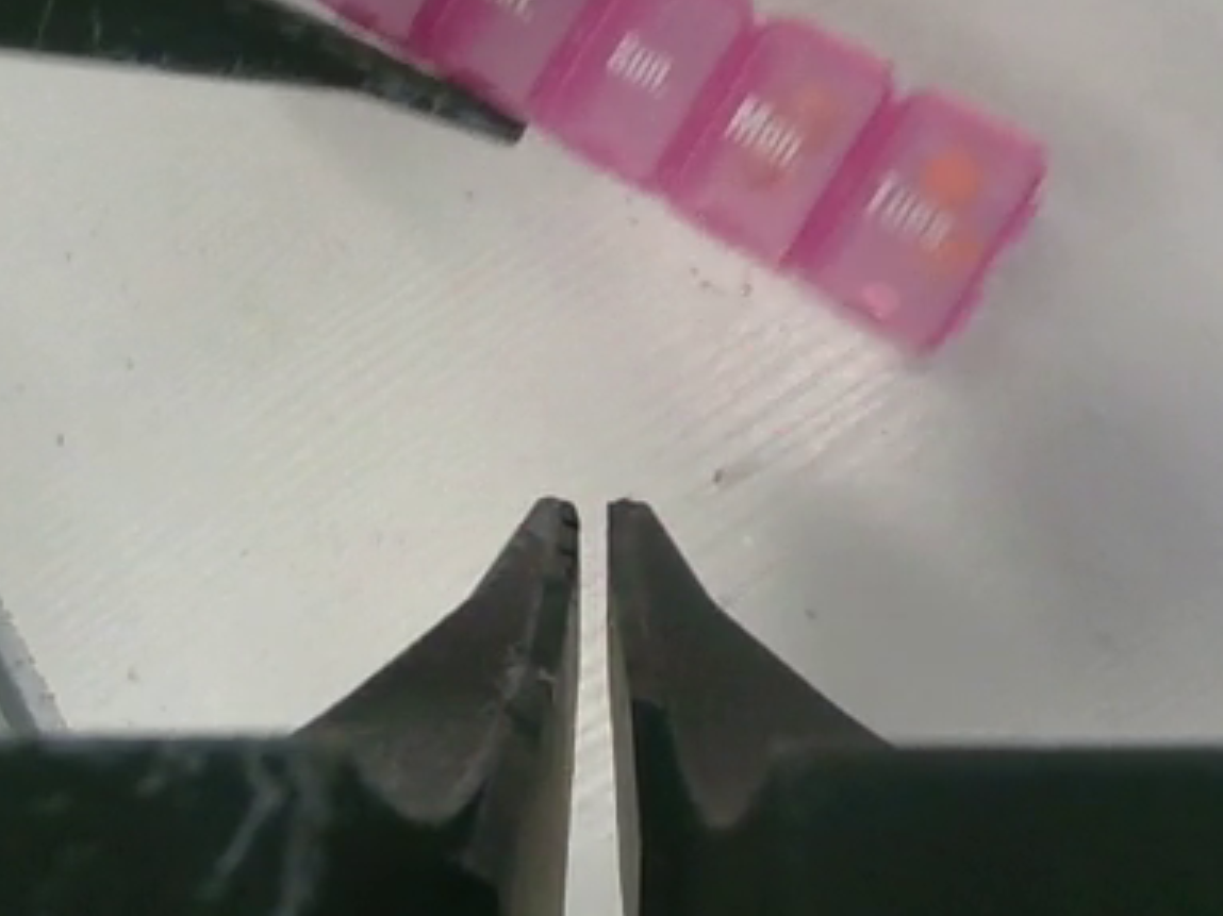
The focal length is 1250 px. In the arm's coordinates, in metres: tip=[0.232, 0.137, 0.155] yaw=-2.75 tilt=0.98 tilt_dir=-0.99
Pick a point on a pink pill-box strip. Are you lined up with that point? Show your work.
Pink pill-box strip: pixel (774, 132)
Spot straight below the gripper: (765, 499)
Error right in the picture ≈ 0.013 m
Error up in the picture ≈ 0.065 m
Picture right, in the arm's axes = (cos(yaw), sin(yaw)) = (cos(-2.75), sin(-2.75)) = (-0.924, -0.382)
Picture up, in the arm's axes = (-sin(yaw), cos(yaw)) = (0.382, -0.924)
Move = error right * picture right + error up * picture up = 0.013 * (-0.924, -0.382) + 0.065 * (0.382, -0.924) = (0.013, -0.065) m
Goal = tip + move = (0.232, 0.137) + (0.013, -0.065) = (0.245, 0.072) m
Length of the move = sqrt(0.013^2 + (-0.065)^2) = 0.066 m
Lined up (within 0.02 m)? 0.066 >= 0.02, so no
